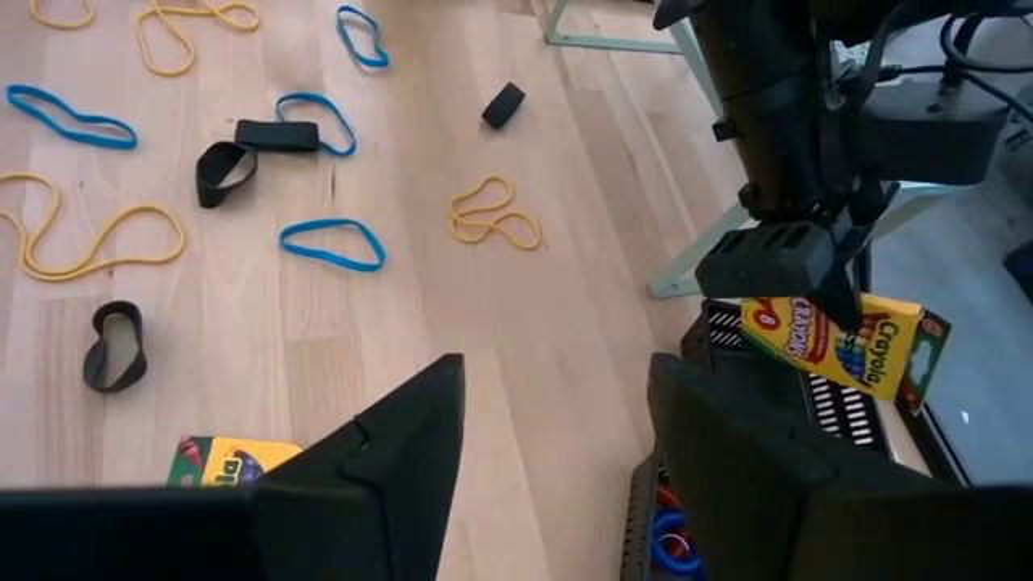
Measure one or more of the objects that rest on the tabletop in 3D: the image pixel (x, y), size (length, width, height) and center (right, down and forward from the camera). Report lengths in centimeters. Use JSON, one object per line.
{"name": "black velcro strap", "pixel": [292, 136], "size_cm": [5.6, 1.9, 1.8], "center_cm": [-18.0, -11.3, 39.2]}
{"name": "black velcro strap", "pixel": [506, 104], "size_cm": [4.7, 2.1, 1.7], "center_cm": [-1.3, -16.8, 48.6]}

